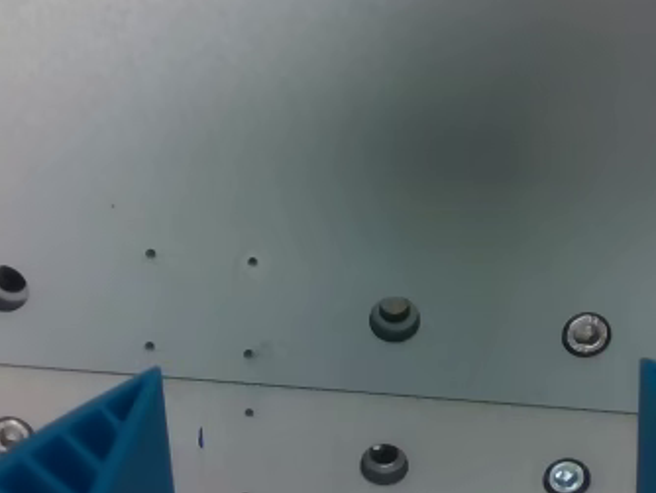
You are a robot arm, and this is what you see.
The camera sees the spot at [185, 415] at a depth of 45 cm.
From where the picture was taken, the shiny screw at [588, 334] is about 43 cm away.
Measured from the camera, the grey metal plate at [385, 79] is 40 cm away.
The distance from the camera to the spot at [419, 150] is 41 cm.
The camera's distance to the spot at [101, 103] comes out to 41 cm.
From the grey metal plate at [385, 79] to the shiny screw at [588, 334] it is 12 cm.
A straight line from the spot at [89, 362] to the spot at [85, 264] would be 4 cm long.
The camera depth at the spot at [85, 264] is 43 cm.
